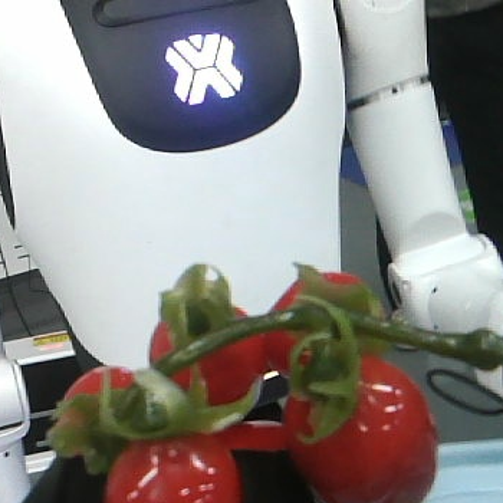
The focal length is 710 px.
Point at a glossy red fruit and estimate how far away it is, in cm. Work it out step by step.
Pixel: (372, 467)
Endpoints: (306, 478), (428, 411)
Apparent span = √((428 - 306)² + (478 - 411)²) = 139 px
True span ≈ 2.0 cm
Depth = focal length × true span / apparent span = 710 × 2.0 / 139 = 10.2 cm
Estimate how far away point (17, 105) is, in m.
0.55
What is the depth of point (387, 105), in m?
0.68
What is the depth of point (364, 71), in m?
0.67
